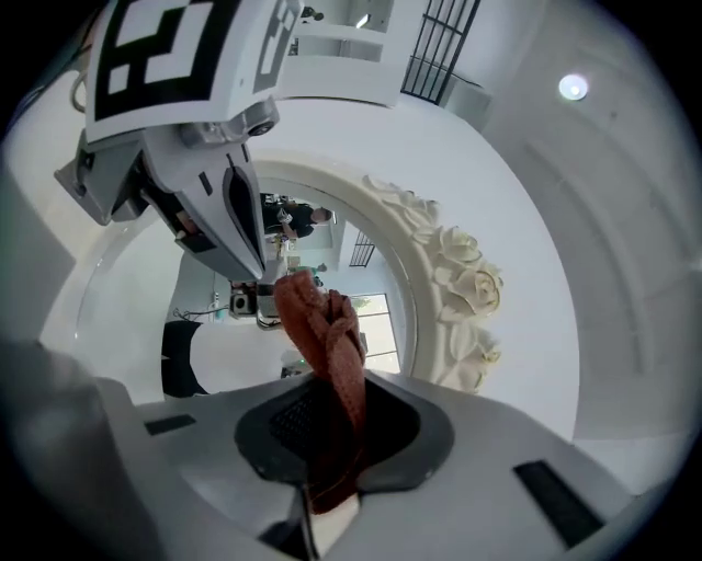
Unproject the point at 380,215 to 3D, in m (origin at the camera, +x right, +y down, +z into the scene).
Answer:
(0.035, -0.083, 0.193)

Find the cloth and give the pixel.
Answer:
[326,351]

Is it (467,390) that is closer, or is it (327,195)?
(467,390)

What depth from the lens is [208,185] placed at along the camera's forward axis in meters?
0.064

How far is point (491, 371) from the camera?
104mm

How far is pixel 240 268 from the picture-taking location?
108 mm

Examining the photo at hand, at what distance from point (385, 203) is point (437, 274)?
4.04 inches

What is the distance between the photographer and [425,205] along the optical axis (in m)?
0.171

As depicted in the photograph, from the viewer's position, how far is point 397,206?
0.589 ft

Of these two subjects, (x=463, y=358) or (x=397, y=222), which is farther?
(x=397, y=222)

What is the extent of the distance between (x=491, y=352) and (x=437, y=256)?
3.91 inches

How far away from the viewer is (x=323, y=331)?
9.5 cm

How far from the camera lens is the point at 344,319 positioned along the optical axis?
0.099 metres

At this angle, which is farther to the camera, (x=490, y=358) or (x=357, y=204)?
(x=357, y=204)

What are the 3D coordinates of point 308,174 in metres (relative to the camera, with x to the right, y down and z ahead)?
(-0.061, -0.157, 0.211)

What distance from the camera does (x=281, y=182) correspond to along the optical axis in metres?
0.229

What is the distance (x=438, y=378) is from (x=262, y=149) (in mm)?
385

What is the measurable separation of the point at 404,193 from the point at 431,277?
0.366ft
